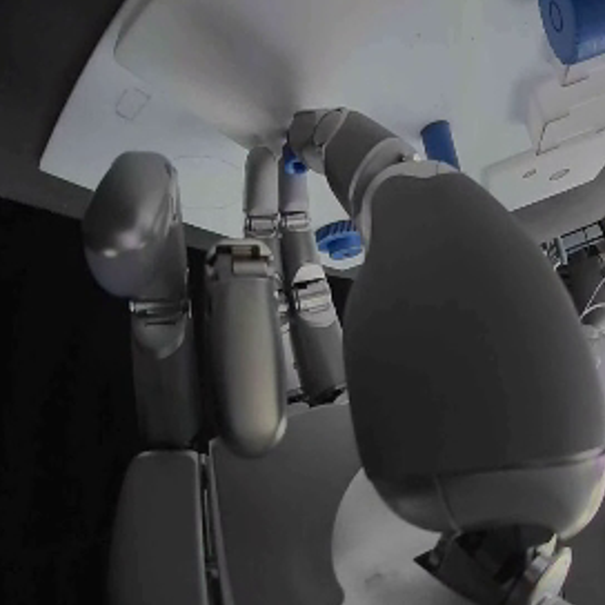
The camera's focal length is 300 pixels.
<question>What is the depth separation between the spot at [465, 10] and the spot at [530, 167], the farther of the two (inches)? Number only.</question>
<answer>4.3</answer>
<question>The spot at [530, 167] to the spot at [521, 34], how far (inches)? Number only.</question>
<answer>5.6</answer>
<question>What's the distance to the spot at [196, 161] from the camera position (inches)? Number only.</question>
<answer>6.2</answer>
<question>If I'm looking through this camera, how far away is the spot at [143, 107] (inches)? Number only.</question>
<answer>4.6</answer>
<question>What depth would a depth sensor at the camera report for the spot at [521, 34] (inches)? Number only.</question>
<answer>3.3</answer>
